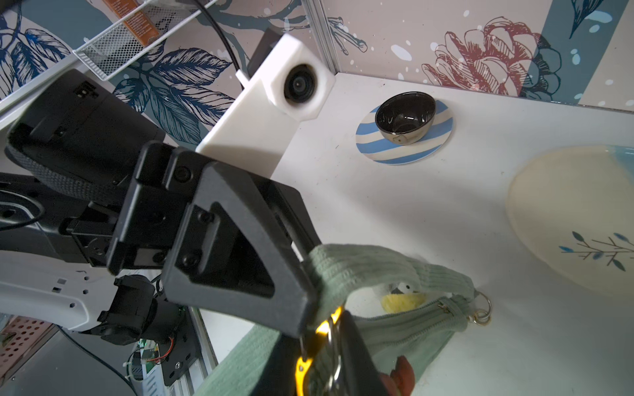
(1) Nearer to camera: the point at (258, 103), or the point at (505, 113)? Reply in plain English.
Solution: The point at (258, 103) is the nearer one.
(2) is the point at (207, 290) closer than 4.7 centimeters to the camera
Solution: no
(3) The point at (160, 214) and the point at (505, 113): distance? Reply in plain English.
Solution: Approximately 55.9 centimeters.
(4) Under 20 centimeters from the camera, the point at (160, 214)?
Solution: yes
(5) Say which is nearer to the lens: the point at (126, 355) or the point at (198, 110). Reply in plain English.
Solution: The point at (126, 355), it seems.
